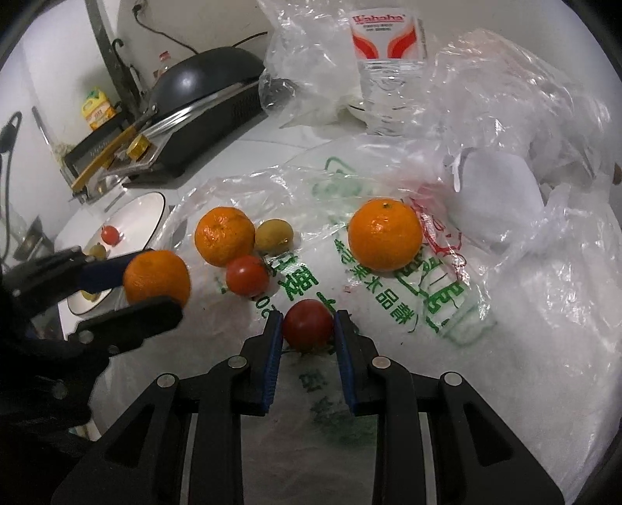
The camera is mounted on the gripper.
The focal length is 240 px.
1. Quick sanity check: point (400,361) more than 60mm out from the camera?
yes
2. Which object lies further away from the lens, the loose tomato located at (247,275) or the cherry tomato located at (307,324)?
the loose tomato
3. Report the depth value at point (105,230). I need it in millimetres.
230mm
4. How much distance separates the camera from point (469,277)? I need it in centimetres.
11.2cm
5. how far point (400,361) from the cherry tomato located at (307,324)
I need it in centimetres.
5.3cm
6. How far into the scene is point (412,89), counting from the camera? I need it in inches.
5.8in
